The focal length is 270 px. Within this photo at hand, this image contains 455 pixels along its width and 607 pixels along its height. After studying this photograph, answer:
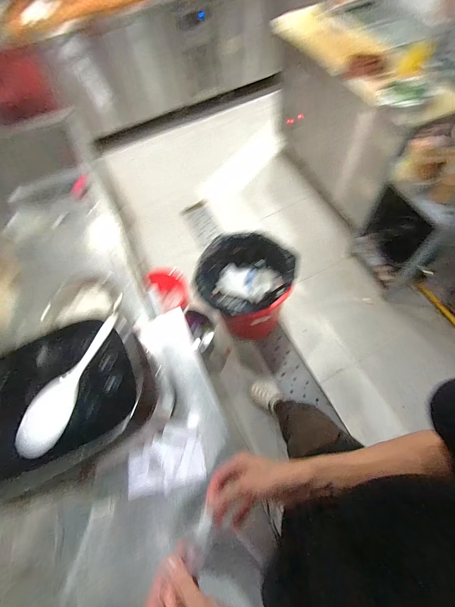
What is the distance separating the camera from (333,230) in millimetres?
1810

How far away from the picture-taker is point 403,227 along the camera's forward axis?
1342mm

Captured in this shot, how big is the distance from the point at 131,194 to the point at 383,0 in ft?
6.16

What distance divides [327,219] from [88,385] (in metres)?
1.78

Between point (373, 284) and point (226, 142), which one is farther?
point (226, 142)

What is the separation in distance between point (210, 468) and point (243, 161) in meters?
2.01

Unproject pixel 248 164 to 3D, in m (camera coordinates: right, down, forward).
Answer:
(0.168, -1.051, 2.014)

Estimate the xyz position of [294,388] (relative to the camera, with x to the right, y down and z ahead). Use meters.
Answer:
(0.367, 0.455, 1.446)

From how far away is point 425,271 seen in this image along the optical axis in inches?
52.91

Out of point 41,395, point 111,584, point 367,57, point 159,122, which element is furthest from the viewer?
point 159,122

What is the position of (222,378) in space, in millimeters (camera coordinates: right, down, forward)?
(-19, 396, 1452)

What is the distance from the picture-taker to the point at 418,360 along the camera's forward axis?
147.9cm

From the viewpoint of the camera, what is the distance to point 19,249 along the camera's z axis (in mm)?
1080

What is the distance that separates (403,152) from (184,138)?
1.46m

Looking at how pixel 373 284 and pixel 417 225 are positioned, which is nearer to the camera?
pixel 417 225

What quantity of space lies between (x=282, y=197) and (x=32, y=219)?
1.53 m

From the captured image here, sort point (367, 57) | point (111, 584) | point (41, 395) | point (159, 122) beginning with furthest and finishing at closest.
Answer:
1. point (159, 122)
2. point (367, 57)
3. point (111, 584)
4. point (41, 395)

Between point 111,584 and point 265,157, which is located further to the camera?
point 265,157

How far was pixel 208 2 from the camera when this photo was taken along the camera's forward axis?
1894mm

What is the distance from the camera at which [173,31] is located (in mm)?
2029

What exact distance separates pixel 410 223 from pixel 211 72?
80.71 inches

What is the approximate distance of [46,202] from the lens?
143.8 cm

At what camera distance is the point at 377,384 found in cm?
142.4
